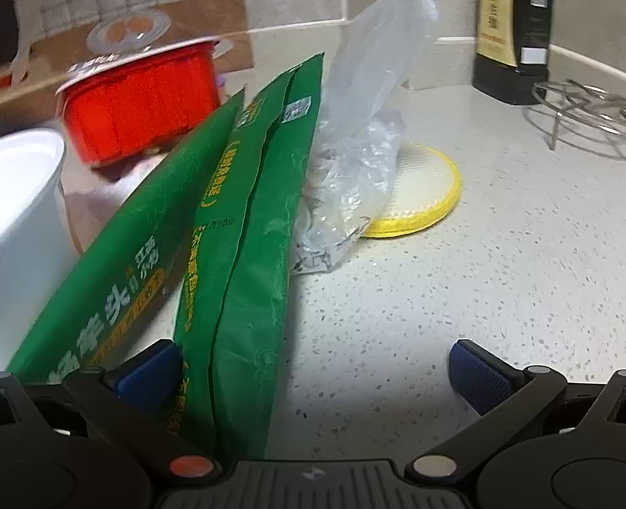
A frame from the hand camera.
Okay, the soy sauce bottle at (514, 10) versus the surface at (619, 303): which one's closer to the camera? The surface at (619, 303)
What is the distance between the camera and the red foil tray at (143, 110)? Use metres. 0.229 metres
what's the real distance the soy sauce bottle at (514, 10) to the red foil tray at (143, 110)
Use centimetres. 35.7 centimetres
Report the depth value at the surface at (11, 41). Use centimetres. 39.9 centimetres
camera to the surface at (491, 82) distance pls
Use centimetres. 40.0 centimetres
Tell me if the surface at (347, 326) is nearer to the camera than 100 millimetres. No
